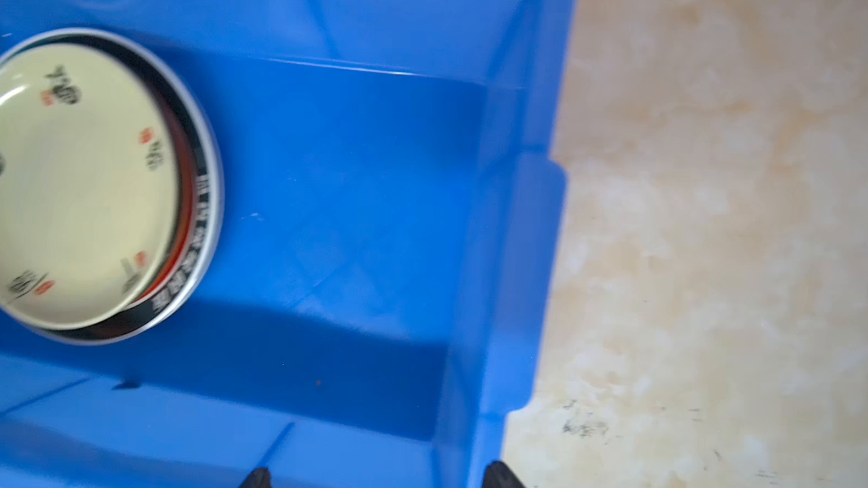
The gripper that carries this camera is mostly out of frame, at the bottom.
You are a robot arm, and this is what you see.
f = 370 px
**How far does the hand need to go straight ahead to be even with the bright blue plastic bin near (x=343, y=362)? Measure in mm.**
Roughly 134 mm ahead of the tips.

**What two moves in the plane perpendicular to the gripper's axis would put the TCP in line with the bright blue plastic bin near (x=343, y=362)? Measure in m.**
The gripper should go 0.02 m left and 0.07 m down.

